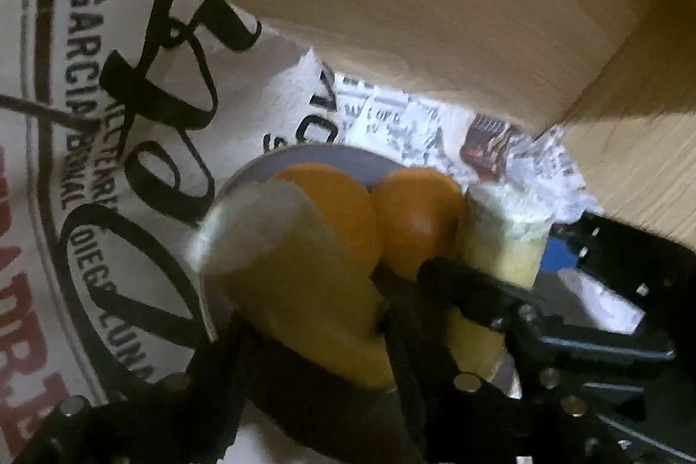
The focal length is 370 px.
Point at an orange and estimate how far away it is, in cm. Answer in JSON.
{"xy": [341, 199], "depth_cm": 15.6}
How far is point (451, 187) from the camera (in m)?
0.189
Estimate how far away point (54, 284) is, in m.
0.129
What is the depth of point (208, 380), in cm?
8.0
